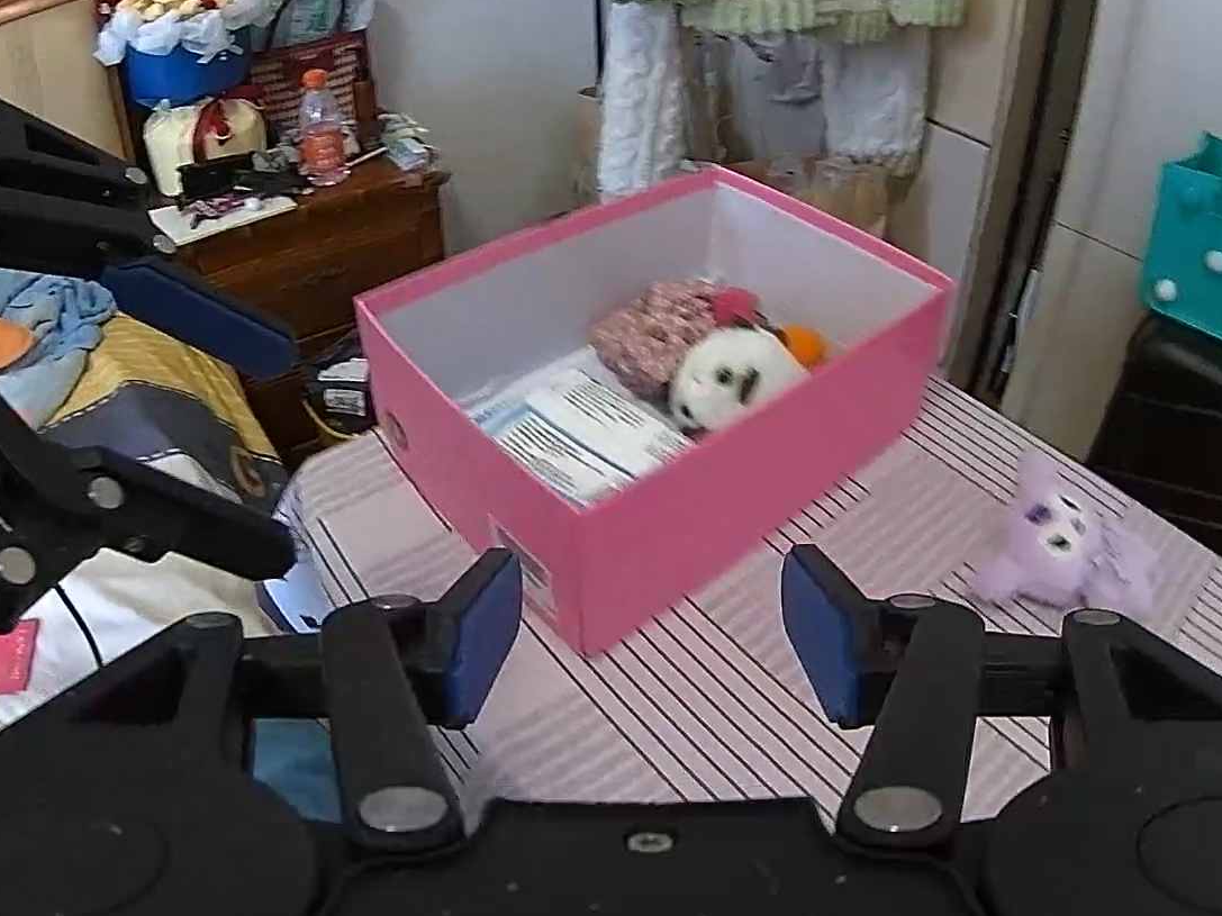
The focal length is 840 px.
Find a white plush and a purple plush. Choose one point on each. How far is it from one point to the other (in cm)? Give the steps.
White plush: at (729, 373), depth ≈ 47.2 cm
Purple plush: at (1066, 551), depth ≈ 40.6 cm
Offset across the image ≈ 20.3 cm
Depth offset = 47.2 - 40.6 = 6.6 cm
Straight-line distance = √(offset across the image² + depth offset²) = √(20.3² + 6.6²) = 21.3 cm
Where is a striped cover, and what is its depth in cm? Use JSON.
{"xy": [698, 708], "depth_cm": 37.4}
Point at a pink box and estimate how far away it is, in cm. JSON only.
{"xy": [510, 307], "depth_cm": 52.0}
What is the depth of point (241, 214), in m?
1.077
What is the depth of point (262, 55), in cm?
118.4
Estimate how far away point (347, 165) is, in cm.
118.3
